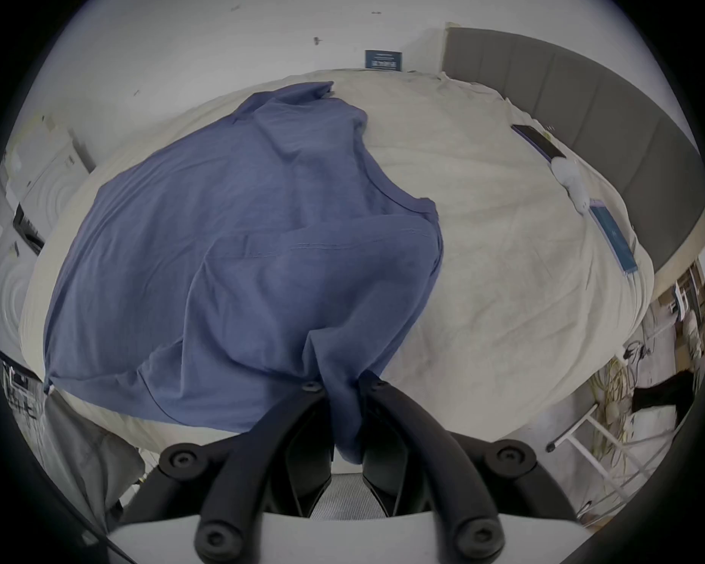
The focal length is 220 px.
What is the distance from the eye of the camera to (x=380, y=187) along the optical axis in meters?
0.179

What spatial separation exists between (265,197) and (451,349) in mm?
200

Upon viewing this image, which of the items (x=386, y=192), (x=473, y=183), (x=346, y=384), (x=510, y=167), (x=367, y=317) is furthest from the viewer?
(x=510, y=167)

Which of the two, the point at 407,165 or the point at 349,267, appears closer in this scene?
the point at 349,267

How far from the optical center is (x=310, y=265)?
0.423ft

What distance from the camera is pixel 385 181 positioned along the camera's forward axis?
185mm

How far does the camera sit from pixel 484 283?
0.473ft

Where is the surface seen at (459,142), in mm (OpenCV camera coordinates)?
(155, -201, 245)

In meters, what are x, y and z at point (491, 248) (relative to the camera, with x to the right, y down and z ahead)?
(0.120, -0.029, 0.160)

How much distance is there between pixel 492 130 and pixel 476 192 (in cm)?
24.3

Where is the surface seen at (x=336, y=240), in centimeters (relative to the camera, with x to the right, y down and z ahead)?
(-1.0, -2.6, 13.1)

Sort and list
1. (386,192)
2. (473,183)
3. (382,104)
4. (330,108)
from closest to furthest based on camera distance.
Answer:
(386,192), (473,183), (330,108), (382,104)

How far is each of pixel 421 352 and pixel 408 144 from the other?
0.247m

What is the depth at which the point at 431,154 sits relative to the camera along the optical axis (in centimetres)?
22.3

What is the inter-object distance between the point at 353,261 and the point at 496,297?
111mm

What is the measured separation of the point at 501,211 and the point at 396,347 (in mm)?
179

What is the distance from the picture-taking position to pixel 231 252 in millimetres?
149

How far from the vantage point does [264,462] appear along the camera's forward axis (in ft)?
0.136

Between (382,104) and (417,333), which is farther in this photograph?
(382,104)

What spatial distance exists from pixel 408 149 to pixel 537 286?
0.682 ft

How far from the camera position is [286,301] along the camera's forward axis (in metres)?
0.127

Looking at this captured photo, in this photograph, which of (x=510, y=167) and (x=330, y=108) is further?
(x=330, y=108)

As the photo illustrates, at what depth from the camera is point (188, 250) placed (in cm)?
16.1
